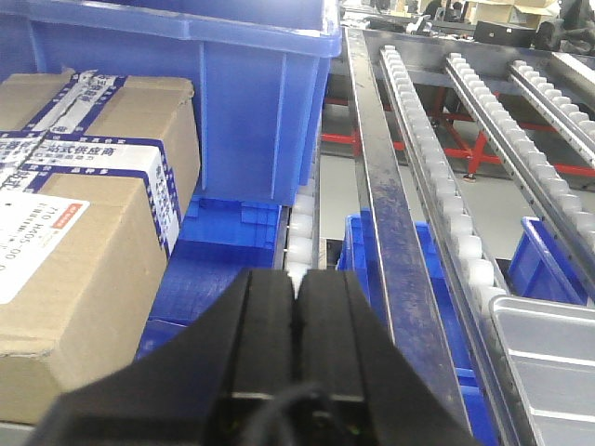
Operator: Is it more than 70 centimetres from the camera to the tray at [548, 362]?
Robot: no
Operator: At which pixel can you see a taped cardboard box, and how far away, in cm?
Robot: [85, 232], 24.1 centimetres
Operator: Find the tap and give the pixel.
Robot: no tap in this image
